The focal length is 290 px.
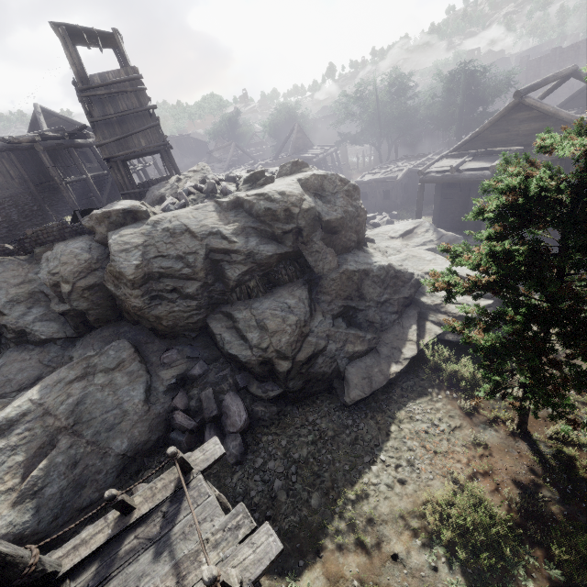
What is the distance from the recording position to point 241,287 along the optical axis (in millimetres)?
10953

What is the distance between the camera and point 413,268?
1405 cm

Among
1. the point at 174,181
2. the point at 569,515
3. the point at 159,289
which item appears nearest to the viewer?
the point at 569,515

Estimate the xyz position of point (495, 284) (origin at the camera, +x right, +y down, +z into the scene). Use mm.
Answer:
(4487, -193, 6512)

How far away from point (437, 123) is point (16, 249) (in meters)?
41.4

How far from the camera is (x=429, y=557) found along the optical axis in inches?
240

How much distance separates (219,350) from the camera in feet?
36.1

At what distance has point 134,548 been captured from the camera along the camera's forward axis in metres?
5.02

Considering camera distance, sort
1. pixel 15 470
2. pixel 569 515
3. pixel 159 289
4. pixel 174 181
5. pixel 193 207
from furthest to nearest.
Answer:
pixel 174 181 > pixel 193 207 > pixel 159 289 > pixel 15 470 > pixel 569 515

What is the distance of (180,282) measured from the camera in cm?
1056

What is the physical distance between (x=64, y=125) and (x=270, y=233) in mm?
27153

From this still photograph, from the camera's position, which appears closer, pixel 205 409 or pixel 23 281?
pixel 205 409

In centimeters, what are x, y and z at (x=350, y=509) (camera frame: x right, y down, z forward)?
(139, 523, 710)

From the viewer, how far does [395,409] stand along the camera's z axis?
930 centimetres

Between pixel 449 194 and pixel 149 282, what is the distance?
792 inches

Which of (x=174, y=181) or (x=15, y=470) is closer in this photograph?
(x=15, y=470)

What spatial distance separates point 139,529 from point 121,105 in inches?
779

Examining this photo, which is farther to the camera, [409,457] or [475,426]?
[475,426]

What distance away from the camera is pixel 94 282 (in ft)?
36.7

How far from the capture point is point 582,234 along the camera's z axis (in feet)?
15.6

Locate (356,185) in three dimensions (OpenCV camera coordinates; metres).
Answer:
(2.85, -4.89, 13.30)

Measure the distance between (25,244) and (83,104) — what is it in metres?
8.43

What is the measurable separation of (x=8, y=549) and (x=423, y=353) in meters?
11.3
